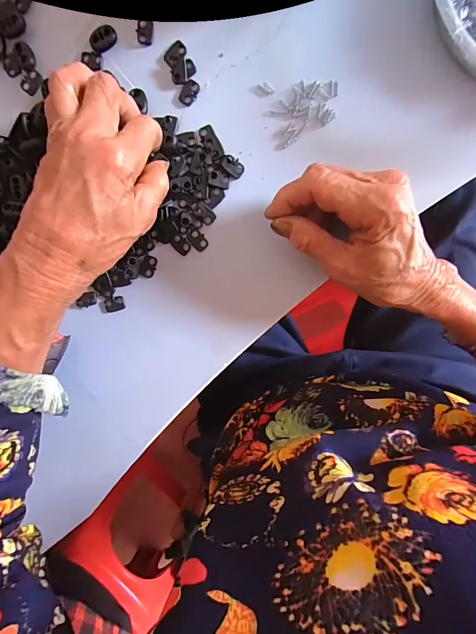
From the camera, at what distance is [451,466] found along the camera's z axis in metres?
0.235

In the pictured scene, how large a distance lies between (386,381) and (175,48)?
37.0 cm

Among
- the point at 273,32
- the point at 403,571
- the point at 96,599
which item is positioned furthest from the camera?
the point at 96,599

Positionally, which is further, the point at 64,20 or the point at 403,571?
the point at 64,20

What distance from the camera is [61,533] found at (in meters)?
0.315

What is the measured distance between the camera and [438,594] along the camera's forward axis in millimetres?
155

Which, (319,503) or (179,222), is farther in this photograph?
(179,222)

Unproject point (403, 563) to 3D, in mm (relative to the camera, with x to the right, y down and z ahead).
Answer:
(84, 126, 170)

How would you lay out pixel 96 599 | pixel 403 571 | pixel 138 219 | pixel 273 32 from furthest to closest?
pixel 96 599, pixel 273 32, pixel 138 219, pixel 403 571

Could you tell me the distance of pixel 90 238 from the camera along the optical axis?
0.640ft

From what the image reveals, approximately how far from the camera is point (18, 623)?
17.9 centimetres

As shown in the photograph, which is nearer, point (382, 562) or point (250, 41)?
point (382, 562)

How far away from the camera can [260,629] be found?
0.560 ft

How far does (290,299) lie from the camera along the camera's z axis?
0.276 m

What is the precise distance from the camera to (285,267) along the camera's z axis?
274 mm

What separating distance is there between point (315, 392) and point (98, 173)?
0.280 m

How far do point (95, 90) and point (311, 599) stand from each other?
0.313m

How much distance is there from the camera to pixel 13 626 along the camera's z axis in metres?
0.174

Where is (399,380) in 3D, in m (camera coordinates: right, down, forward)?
(0.176, 0.069, 0.364)

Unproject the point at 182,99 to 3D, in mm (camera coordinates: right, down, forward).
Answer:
(-44, -172, 262)

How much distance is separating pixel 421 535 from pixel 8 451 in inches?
9.98

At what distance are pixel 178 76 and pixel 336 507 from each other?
329 mm

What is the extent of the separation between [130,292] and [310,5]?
0.255 metres
